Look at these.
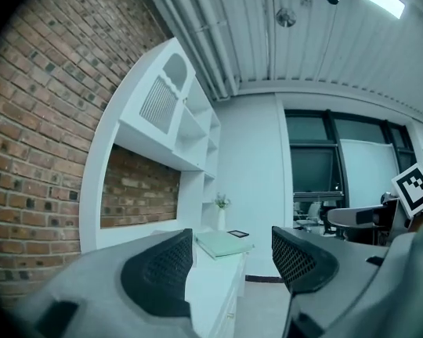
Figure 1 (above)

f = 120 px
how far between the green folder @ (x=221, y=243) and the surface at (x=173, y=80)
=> 101 centimetres.
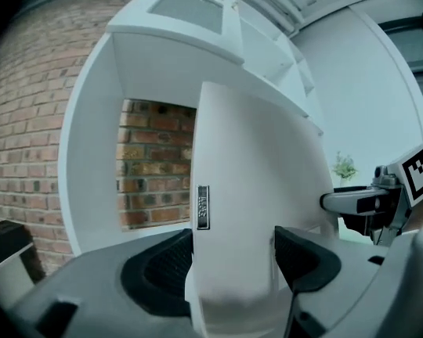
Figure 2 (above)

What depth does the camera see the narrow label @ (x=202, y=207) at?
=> 8 centimetres.
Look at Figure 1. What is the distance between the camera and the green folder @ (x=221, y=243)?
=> 59 centimetres.
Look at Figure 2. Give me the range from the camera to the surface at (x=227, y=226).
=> 8 centimetres.
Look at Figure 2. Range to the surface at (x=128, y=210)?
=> 38 centimetres.
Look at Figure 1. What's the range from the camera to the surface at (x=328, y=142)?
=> 130 centimetres.
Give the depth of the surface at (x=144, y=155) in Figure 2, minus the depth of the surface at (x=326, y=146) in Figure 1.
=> -88 centimetres.
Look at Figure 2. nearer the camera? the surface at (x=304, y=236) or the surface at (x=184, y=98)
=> The surface at (x=304, y=236).
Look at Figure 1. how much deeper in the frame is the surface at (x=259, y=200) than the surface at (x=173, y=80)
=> 62 centimetres.
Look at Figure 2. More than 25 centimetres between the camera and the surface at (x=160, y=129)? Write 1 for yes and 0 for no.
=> 1
